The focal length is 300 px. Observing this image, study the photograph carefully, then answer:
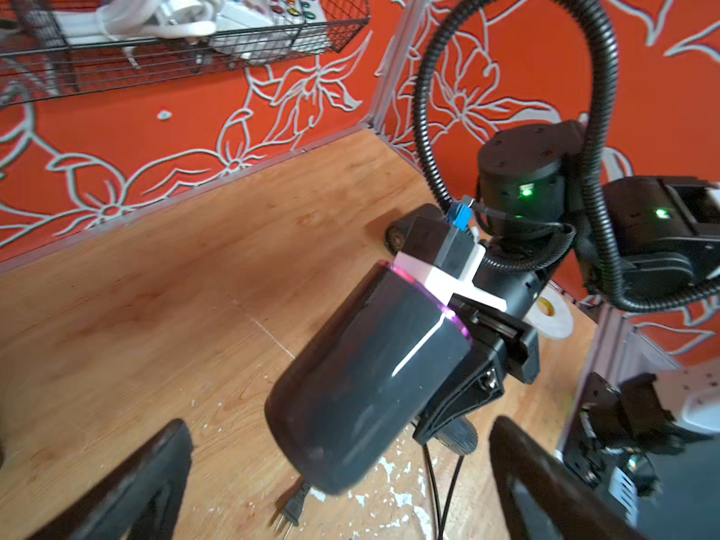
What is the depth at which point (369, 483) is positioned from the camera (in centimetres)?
39.8

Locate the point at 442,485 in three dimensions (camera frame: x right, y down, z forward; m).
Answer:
(0.109, 0.272, 0.426)

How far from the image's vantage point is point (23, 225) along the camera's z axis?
38.8 cm

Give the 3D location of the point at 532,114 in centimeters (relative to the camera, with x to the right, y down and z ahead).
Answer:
(36.2, -31.0, 66.3)

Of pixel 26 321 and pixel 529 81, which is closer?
pixel 26 321

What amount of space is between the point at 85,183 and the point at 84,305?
0.554ft

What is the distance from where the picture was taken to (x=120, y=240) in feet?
1.48

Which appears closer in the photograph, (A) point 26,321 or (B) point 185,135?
(A) point 26,321

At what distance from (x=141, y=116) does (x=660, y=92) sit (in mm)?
833

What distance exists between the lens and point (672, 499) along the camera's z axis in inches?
21.11

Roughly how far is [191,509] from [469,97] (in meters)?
0.86

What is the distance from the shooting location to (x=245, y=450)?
370 millimetres

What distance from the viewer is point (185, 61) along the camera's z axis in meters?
0.28

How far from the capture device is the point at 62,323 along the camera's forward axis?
0.37 m

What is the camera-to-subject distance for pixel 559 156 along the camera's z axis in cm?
20.3

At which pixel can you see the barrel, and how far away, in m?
(368,384), 0.142 m

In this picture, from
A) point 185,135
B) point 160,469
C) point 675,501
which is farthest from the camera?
point 675,501

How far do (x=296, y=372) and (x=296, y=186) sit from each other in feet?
1.77
